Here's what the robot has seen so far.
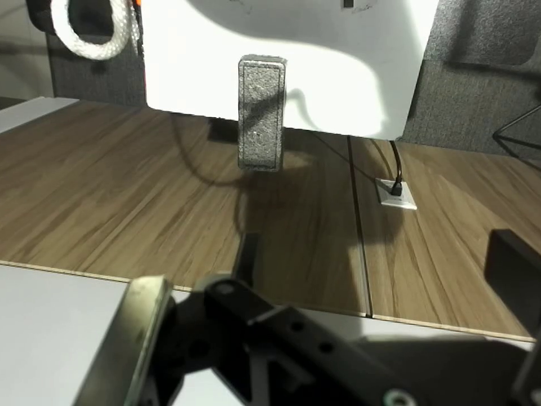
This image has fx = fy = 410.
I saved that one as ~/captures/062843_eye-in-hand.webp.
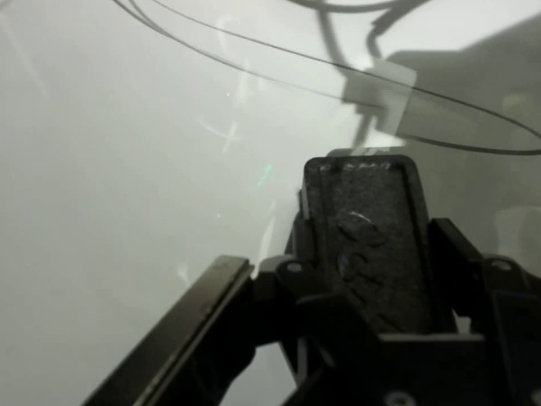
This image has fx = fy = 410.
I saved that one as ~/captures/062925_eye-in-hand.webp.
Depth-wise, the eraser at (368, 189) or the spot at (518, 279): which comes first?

spot at (518, 279)

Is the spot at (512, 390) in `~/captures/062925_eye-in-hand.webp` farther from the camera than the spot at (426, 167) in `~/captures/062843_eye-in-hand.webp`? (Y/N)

N

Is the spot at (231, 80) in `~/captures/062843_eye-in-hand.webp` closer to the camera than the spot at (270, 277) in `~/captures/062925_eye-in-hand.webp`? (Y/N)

N

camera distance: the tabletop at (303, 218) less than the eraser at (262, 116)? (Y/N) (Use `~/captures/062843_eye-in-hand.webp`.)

N

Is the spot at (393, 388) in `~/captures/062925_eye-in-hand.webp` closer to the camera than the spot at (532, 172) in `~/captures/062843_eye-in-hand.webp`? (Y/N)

Y

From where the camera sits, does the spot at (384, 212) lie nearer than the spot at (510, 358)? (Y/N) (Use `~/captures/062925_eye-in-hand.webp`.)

N

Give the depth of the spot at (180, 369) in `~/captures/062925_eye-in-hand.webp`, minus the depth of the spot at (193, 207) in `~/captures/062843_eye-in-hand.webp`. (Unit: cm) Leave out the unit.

-75.7

